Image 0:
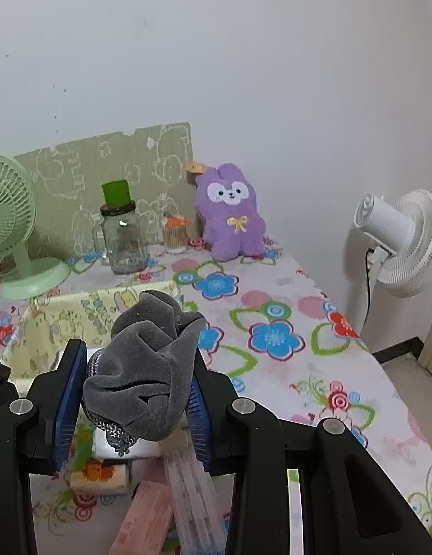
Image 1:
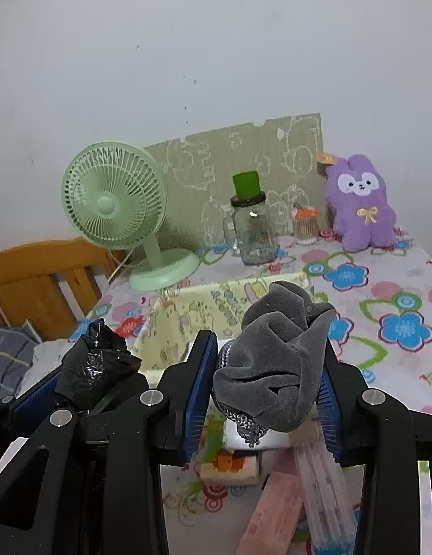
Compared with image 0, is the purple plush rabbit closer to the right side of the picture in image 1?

yes

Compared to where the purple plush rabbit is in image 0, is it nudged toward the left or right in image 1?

right

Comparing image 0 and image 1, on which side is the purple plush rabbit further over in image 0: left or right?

left

